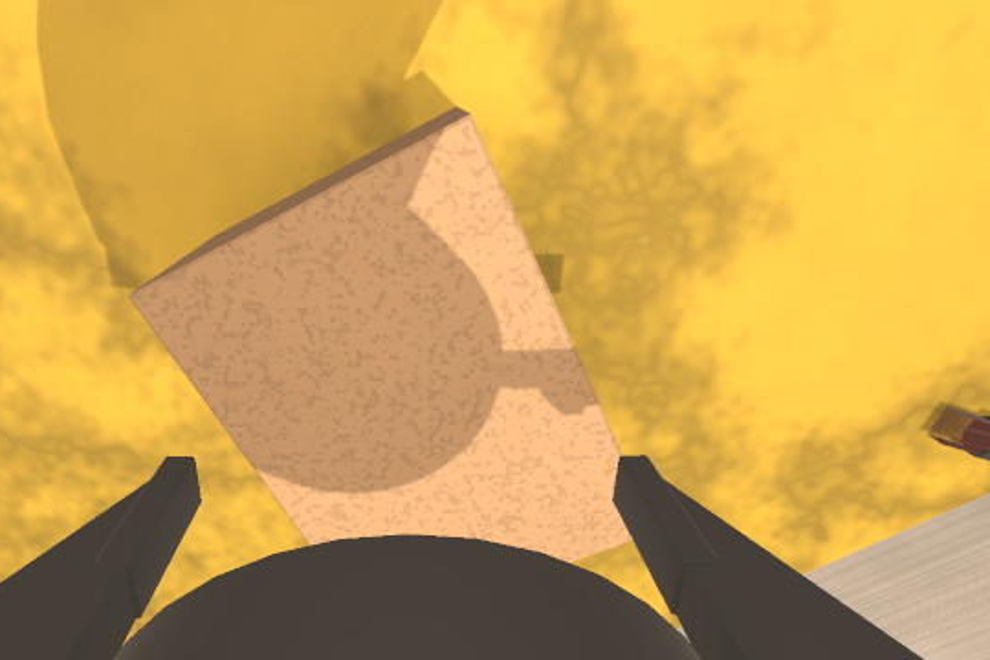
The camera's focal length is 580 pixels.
jaws-to-spot at (193, 68) translation: left 0.061 metres; up 0.076 metres; forward 0.090 metres
nearer to end effector the box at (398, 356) vs the plug: the box
claw alignment to the spot at (213, 378): left 0.046 metres; up 0.006 metres
forward reach from the fingertips to the spot at (213, 378): 0.031 metres
